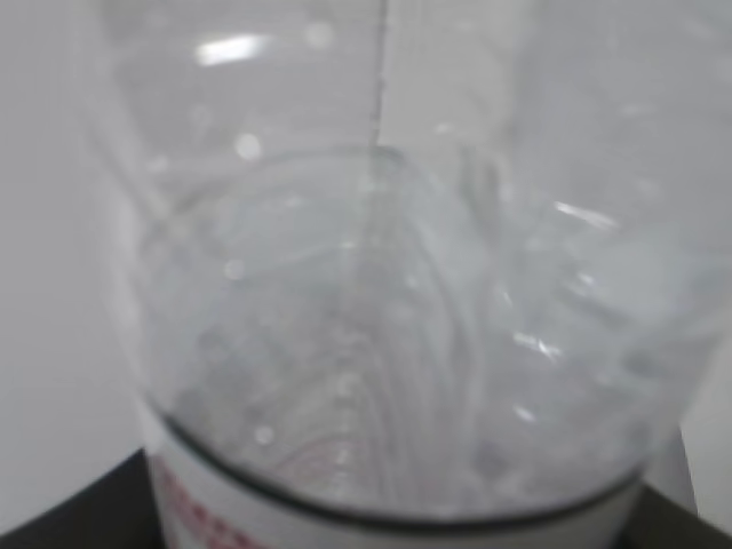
Can you tell me which is farther away, pixel (707, 410) or pixel (22, 198)?
pixel (22, 198)

Can you tell me which is farther away, pixel (2, 64) or pixel (671, 470)?
pixel (2, 64)

Could you tell me how far apart pixel (2, 64) and pixel (22, 198) really are? A rough figure will do.
roughly 70 mm

